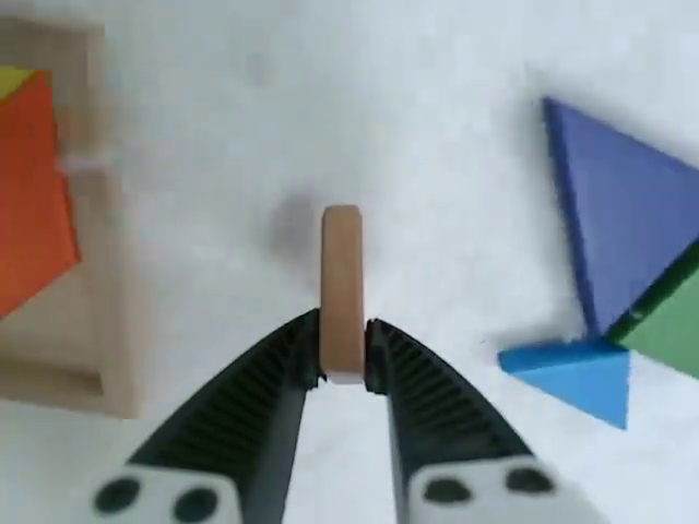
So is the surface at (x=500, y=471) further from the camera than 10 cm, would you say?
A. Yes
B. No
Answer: B
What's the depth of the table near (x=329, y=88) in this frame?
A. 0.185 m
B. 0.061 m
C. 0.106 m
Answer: C
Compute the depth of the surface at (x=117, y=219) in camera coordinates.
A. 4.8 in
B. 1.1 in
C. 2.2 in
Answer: A
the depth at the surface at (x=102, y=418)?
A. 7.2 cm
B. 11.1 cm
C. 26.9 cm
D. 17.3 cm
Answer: D
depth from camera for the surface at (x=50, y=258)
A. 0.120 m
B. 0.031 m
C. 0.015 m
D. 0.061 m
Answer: A
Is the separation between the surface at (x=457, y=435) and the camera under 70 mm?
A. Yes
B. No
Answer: B
